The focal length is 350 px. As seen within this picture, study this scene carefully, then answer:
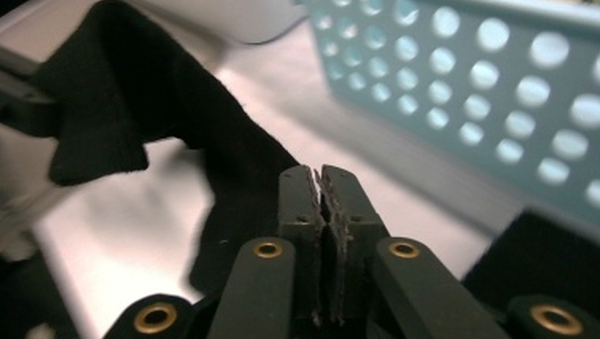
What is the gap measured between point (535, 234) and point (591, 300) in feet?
0.069

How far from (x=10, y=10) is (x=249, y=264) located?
53.5cm

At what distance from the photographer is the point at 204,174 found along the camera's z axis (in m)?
0.191

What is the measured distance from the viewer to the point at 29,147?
0.802ft

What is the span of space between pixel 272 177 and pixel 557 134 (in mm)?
113

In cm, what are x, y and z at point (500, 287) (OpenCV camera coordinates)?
(5.5, 3.3, 9.8)

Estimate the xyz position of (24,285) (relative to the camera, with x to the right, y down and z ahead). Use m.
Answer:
(-0.244, 0.103, 0.293)

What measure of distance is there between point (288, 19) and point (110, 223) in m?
0.177

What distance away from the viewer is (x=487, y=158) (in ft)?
0.469

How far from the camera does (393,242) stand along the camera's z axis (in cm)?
7.3

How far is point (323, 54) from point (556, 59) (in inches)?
4.10

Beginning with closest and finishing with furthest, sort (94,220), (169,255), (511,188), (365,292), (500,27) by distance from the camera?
(365,292) < (500,27) < (511,188) < (169,255) < (94,220)

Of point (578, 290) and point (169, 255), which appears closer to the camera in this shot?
point (578, 290)

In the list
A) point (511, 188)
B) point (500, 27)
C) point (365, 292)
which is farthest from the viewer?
point (511, 188)

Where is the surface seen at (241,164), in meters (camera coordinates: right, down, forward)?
(-0.031, -0.002, 0.179)

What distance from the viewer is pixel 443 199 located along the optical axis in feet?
0.495

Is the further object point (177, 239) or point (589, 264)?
point (177, 239)

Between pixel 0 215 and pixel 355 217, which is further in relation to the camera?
pixel 0 215

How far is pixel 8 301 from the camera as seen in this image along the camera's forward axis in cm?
28.2

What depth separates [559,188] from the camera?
0.127m

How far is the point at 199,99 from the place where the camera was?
0.172 m

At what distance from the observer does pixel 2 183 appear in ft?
0.743

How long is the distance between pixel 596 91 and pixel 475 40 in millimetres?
34
